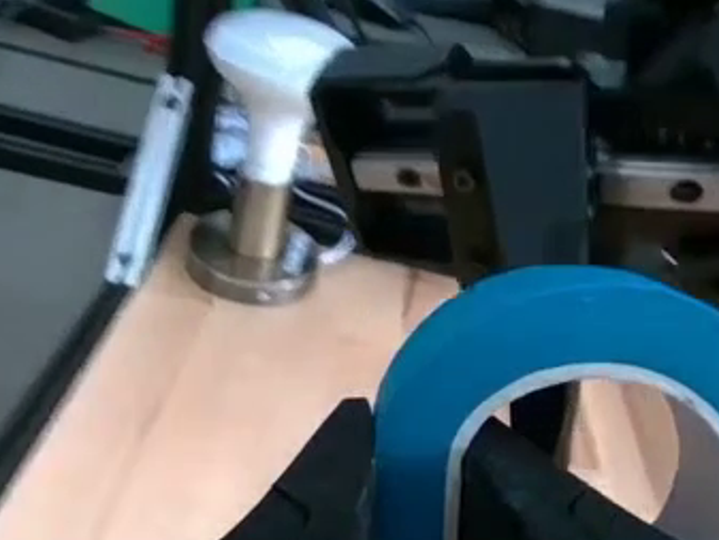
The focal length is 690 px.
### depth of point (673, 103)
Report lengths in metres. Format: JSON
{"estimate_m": 0.133}

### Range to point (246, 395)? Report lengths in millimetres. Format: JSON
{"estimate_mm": 406}

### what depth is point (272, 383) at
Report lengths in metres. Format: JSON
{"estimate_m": 0.420}

